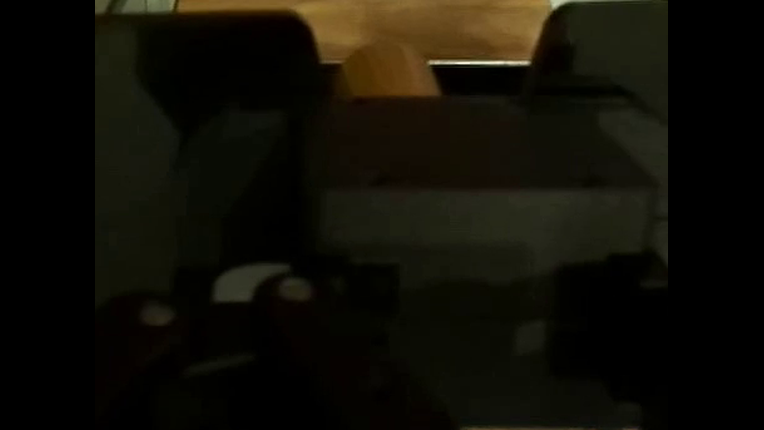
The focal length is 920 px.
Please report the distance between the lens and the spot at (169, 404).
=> 4 inches
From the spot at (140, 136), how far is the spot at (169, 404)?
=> 3 inches
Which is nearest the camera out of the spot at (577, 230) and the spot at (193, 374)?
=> the spot at (193, 374)
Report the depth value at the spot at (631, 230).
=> 6 inches
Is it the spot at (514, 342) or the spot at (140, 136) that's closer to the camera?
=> the spot at (514, 342)
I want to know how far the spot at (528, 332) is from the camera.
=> 6 inches
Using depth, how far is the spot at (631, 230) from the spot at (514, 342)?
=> 1 inch
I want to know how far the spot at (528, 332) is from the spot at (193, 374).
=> 2 inches
